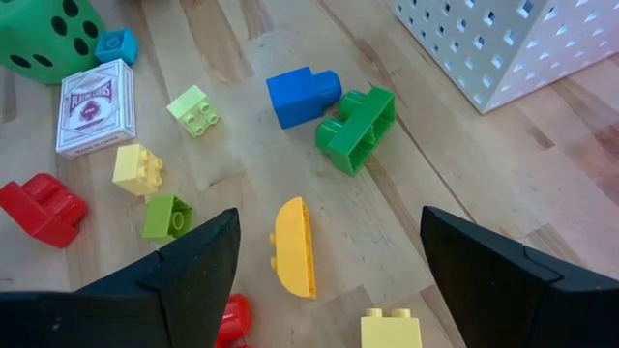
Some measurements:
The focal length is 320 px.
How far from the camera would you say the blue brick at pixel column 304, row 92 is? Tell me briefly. Close to 0.251m.
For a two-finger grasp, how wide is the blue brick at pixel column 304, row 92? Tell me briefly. roughly 0.058m
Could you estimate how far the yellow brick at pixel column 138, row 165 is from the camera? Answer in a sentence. It's roughly 0.248m from the lens.
